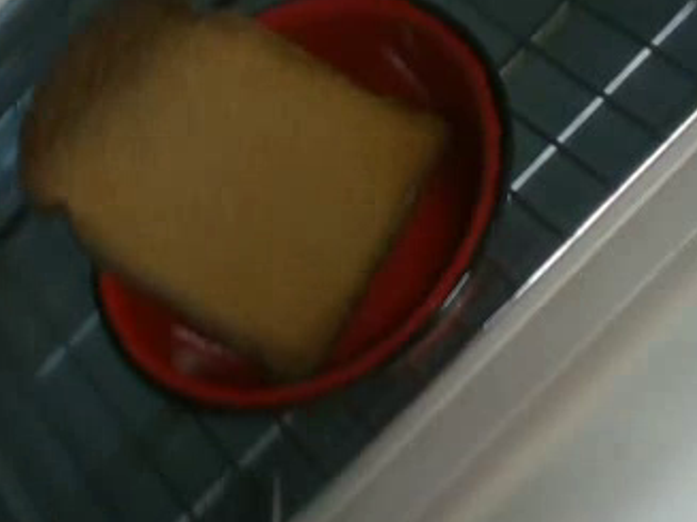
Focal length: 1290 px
Which object has the greater depth, pixel column 582, row 307 or pixel column 84, row 273? Format: JSON
Answer: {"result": "pixel column 84, row 273"}
depth of pixel column 139, row 216
(in cm) Format: JSON
Answer: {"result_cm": 42.7}
Range to pixel column 195, row 278 in cm? Format: JSON
Answer: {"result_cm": 42.6}
What distance is pixel column 678, row 73 from the camera at in cm? Format: JSON
Answer: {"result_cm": 46.4}
Where along the depth axis is pixel column 399, row 165, counting from the camera in cm? Format: JSON
Answer: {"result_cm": 43.6}
